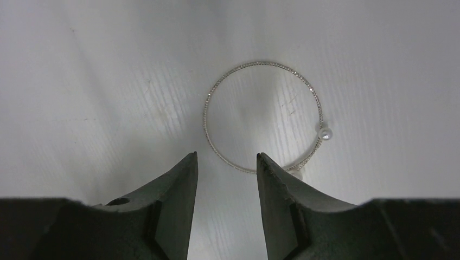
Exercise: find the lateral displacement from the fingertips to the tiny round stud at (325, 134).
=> 86 mm to the right
